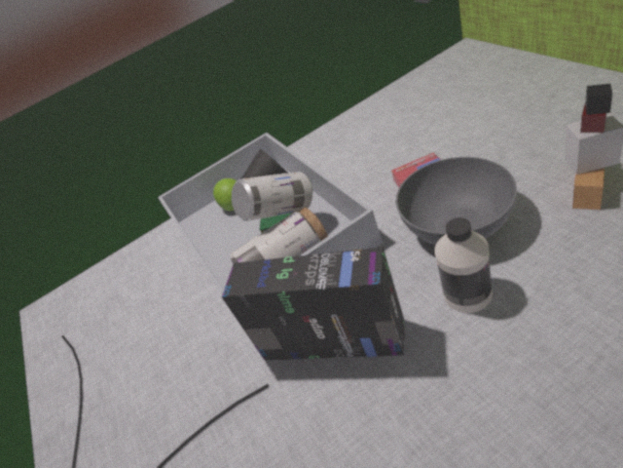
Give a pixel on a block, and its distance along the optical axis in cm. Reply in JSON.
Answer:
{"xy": [594, 146], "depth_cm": 67.2}

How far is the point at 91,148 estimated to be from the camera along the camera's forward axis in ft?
10.82

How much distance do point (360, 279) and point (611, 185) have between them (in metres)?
0.46

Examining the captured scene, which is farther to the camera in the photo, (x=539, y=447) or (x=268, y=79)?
(x=268, y=79)

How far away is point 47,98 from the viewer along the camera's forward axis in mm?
4437

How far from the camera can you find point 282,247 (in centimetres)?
74.8

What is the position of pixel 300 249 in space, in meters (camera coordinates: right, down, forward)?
(-0.018, 0.024, 0.755)

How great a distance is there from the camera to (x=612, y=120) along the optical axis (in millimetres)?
669

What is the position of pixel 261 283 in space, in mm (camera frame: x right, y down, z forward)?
(-62, 61, 593)

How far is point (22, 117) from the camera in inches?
167.74

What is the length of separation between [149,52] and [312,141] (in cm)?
404.6

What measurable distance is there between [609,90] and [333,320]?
467 millimetres

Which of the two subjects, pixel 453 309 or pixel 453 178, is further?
pixel 453 178

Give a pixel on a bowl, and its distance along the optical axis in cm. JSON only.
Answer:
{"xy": [457, 196], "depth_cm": 79.7}

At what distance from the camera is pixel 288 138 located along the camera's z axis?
258.0 cm

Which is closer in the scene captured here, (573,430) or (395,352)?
(573,430)

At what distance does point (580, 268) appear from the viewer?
2.112 ft

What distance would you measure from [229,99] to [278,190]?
8.541ft

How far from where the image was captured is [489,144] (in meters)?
0.89
